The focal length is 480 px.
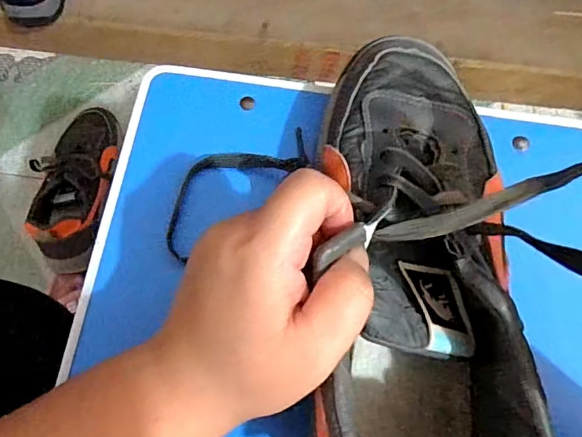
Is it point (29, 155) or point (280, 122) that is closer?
point (280, 122)

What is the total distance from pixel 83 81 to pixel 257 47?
325mm

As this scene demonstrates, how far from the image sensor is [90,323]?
0.919 ft

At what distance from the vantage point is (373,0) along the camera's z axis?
78.3 centimetres

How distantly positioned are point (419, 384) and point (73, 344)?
195 millimetres

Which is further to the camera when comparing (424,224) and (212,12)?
(212,12)

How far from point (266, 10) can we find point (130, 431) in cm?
71.2

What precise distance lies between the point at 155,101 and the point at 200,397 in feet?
0.69

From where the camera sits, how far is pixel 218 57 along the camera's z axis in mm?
749

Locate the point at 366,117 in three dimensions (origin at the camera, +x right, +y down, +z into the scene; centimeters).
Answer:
(4.1, -5.7, 27.2)

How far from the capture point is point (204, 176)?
1.010ft

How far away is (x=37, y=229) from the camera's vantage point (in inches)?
24.22

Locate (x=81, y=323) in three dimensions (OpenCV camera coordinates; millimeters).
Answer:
(-125, 63, 280)

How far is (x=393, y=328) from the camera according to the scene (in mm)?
218

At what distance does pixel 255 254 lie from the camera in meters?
0.18

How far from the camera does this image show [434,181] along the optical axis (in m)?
0.25

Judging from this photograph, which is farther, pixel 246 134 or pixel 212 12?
pixel 212 12

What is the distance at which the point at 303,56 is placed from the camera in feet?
2.51

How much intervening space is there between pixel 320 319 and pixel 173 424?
72mm

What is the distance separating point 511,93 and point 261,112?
2.035ft

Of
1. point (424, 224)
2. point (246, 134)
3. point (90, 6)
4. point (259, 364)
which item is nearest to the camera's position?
point (259, 364)

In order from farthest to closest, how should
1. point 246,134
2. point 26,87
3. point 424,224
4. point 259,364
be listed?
1. point 26,87
2. point 246,134
3. point 424,224
4. point 259,364

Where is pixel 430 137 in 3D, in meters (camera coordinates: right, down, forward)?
(0.077, -0.045, 0.274)
